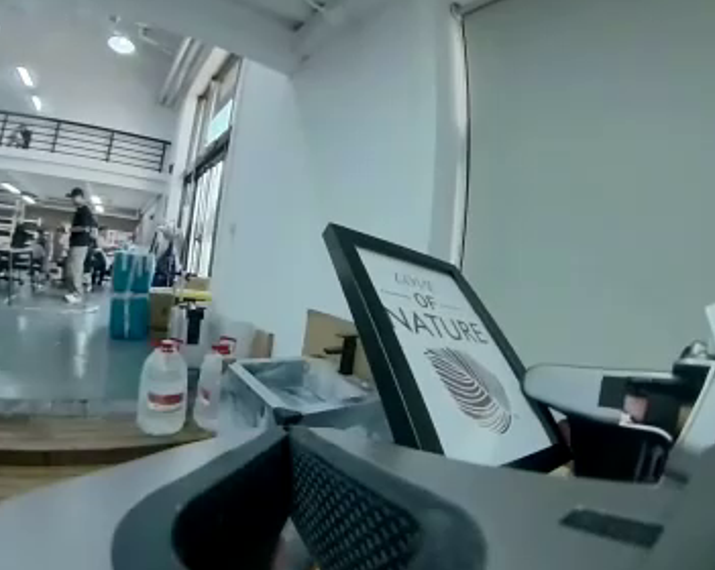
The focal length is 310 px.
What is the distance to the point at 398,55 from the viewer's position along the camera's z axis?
1.306 meters

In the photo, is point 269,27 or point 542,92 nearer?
point 542,92

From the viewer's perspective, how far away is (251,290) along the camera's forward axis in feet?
7.248

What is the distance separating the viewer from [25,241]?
9.986 ft

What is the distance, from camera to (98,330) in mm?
2416

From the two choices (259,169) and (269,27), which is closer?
(269,27)

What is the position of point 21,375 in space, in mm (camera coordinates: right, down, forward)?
(-2104, 615, 1204)

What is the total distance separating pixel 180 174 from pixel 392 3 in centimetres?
536.1

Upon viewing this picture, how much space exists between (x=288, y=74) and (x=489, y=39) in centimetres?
144.6

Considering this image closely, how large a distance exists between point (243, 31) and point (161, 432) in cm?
253.5

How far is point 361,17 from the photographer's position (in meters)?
1.477

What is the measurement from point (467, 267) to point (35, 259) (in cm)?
535.0

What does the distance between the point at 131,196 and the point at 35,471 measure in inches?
265.01

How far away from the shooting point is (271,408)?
85.3 centimetres

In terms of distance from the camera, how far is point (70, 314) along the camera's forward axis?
2.591 metres

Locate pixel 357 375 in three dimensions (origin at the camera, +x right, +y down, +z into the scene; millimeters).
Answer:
(7, 385, 1298)

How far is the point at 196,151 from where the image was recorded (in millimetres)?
5118

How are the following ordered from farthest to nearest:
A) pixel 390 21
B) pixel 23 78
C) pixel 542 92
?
pixel 23 78
pixel 390 21
pixel 542 92

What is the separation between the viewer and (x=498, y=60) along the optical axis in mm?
1190

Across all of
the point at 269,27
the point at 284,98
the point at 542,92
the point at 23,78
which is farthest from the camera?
the point at 23,78

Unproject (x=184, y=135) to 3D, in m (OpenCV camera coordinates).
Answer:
(-3.349, -3.079, 5.160)

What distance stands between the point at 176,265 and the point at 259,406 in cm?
448.6

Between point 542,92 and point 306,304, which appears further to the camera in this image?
point 306,304
